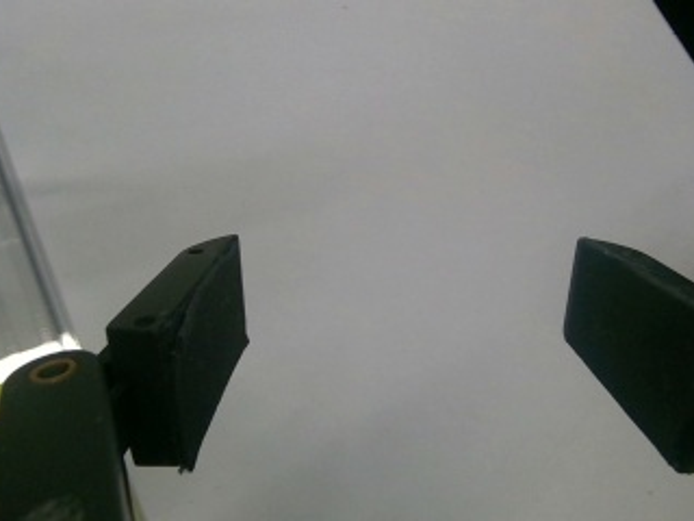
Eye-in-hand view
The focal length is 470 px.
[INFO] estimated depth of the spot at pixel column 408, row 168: 26.7 centimetres
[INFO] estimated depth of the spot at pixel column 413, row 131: 27.8 centimetres
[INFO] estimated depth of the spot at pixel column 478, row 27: 33.6 centimetres
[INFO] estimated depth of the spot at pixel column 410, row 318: 23.5 centimetres
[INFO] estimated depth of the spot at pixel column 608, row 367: 9.0 centimetres
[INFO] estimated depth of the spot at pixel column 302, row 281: 22.0 centimetres
